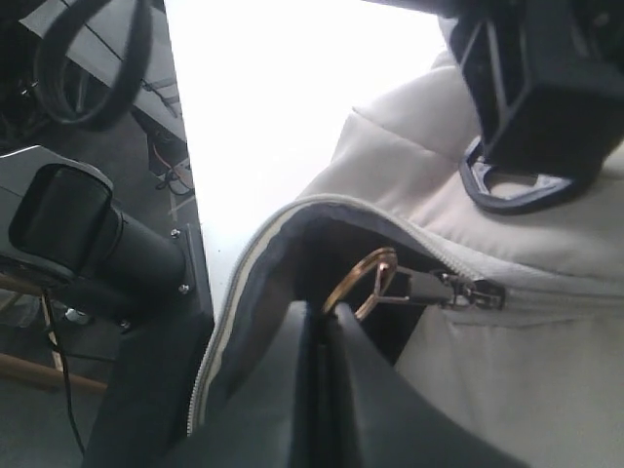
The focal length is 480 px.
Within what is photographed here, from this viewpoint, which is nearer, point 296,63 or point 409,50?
point 409,50

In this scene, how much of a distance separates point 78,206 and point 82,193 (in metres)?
0.012

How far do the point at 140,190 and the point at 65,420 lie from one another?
0.965m

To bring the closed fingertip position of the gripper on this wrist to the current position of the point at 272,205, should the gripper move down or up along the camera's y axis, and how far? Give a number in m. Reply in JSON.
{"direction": "up", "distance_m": 0.044}

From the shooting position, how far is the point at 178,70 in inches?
29.61

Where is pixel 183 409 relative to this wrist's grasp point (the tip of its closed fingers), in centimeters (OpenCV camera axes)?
(-12.4, 15.5, 35.0)

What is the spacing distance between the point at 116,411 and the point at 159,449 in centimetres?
5.7

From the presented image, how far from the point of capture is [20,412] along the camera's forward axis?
1.581m

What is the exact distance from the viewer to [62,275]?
0.360 meters

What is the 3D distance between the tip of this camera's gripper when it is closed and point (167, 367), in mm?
380

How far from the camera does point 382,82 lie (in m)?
0.511

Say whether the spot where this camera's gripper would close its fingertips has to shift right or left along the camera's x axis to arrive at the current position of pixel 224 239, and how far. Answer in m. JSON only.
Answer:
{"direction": "left", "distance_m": 0.091}

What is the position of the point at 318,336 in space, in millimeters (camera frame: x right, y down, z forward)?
(2, 27, 105)

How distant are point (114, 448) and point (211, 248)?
0.219 m

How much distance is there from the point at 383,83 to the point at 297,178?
13.7cm

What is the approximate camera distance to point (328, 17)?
62.5cm

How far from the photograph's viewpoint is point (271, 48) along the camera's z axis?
65.5cm

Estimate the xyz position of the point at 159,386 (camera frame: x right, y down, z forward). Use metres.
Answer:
(-0.144, 0.164, 0.462)

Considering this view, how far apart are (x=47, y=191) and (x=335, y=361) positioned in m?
0.326

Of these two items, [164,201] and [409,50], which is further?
[164,201]

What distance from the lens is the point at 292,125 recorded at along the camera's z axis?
547 millimetres

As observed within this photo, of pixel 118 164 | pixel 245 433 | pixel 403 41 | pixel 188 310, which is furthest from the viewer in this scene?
pixel 118 164

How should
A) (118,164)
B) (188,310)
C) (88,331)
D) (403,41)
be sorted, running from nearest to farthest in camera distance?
(188,310)
(403,41)
(88,331)
(118,164)

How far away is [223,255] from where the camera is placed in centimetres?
48.7

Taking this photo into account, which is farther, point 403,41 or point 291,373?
point 403,41

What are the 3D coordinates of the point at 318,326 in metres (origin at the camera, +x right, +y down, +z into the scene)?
(0.002, 0.025, 0.106)

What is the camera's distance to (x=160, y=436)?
468mm
